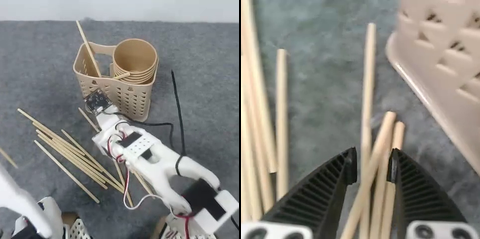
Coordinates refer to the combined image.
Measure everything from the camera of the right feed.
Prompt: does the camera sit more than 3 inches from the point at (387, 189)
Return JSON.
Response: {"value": true}

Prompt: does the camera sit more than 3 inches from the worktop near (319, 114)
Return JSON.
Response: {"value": true}

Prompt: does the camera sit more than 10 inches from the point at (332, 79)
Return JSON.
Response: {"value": false}

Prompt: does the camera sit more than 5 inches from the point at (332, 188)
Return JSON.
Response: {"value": false}

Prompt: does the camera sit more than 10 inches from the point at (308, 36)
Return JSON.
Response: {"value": false}

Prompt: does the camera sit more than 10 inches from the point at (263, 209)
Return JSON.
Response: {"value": false}

